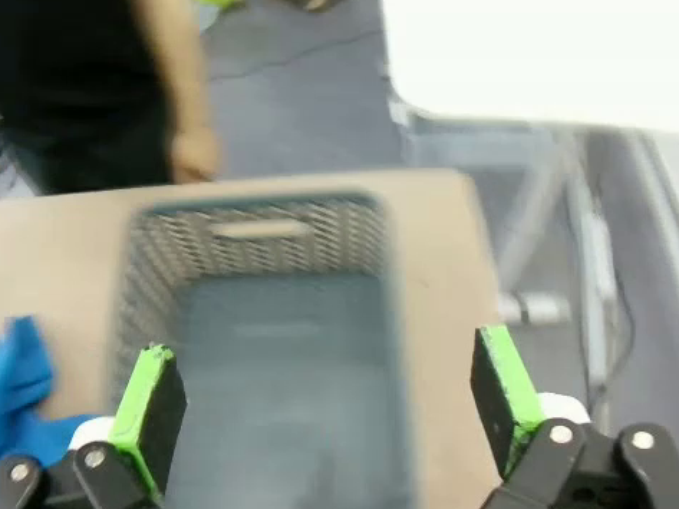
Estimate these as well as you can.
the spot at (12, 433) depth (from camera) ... 0.416 m
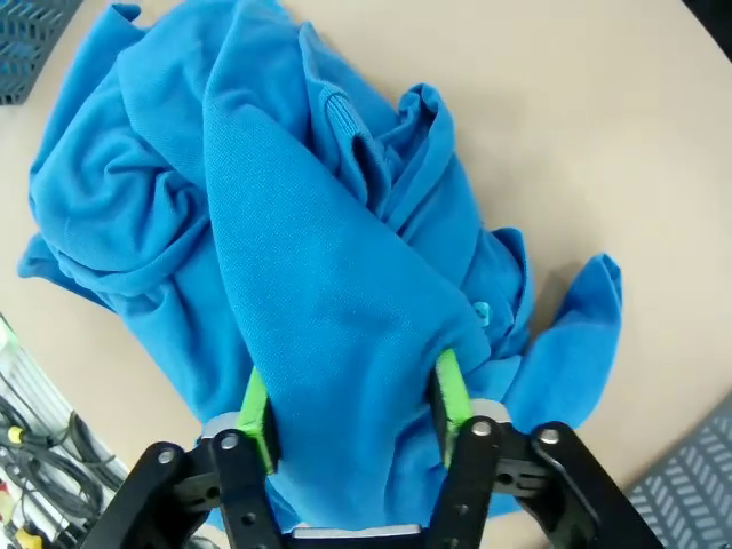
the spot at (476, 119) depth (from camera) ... 0.212 m
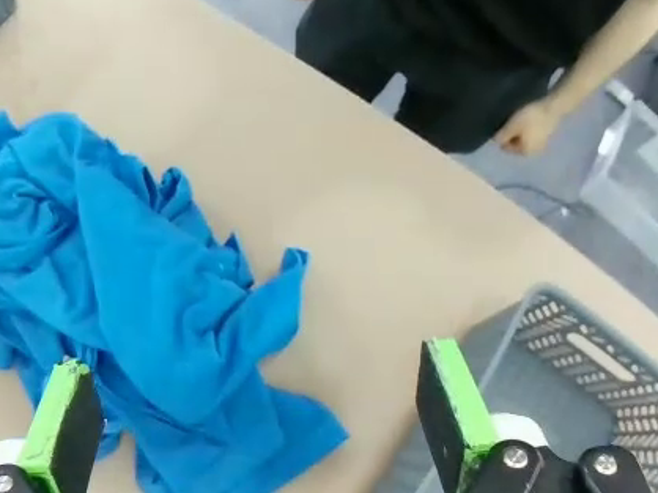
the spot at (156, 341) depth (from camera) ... 0.366 m
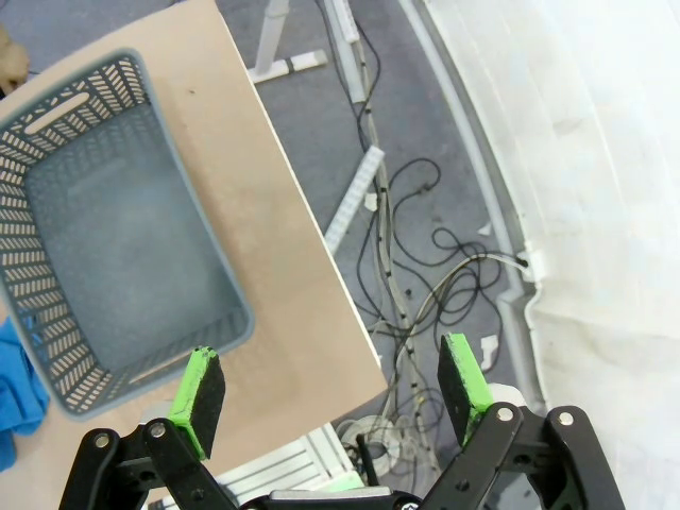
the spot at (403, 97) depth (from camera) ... 1.434 m
